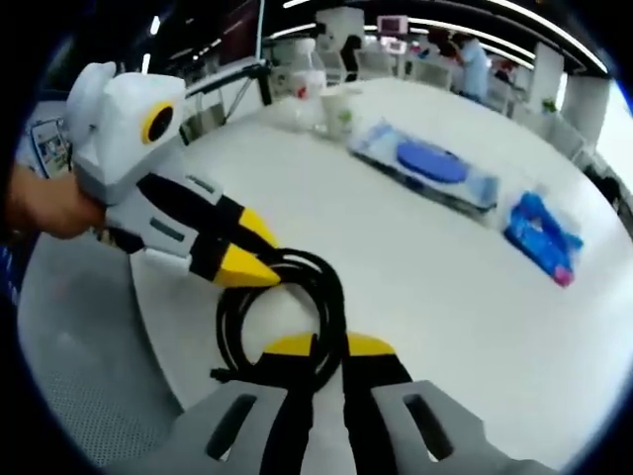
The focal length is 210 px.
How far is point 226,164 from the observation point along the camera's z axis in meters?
0.304

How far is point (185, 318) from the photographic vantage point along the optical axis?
0.151 metres

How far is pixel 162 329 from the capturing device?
0.143m

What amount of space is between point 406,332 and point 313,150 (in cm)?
27.1

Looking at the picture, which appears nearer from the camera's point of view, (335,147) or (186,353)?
(186,353)

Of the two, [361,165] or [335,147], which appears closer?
[361,165]

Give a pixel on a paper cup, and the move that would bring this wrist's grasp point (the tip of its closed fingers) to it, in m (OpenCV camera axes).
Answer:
(338, 106), offset (0.008, -0.251, 0.132)

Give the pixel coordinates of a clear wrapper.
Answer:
(433, 163)

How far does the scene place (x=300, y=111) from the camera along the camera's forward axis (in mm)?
326

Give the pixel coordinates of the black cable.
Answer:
[296,288]

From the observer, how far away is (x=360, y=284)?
0.163m

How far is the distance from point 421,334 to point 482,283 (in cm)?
7.9

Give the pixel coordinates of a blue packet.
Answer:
(543,235)

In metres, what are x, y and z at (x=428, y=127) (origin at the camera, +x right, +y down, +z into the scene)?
(0.214, -0.237, 0.351)

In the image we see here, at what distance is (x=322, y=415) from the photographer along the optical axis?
4.10 inches

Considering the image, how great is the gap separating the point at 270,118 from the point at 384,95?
0.360 metres

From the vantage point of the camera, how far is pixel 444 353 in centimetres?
12.0

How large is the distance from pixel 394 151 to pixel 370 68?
2532 mm

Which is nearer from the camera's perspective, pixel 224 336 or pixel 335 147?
pixel 224 336

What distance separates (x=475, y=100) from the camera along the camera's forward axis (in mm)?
1471

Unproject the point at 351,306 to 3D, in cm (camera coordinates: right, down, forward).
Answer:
(2.0, 4.9, 15.3)
